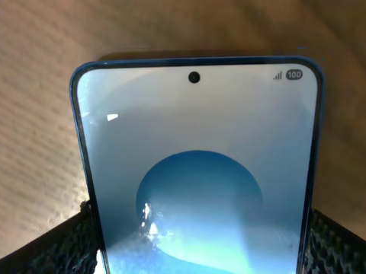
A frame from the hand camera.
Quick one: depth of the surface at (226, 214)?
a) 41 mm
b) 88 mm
b
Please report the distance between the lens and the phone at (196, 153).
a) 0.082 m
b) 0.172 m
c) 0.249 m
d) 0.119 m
a
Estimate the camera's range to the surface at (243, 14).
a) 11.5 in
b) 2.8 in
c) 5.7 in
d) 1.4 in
b
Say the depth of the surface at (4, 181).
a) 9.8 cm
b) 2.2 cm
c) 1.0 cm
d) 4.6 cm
a
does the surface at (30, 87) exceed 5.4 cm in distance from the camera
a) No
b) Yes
b
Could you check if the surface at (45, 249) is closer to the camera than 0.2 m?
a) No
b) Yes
b
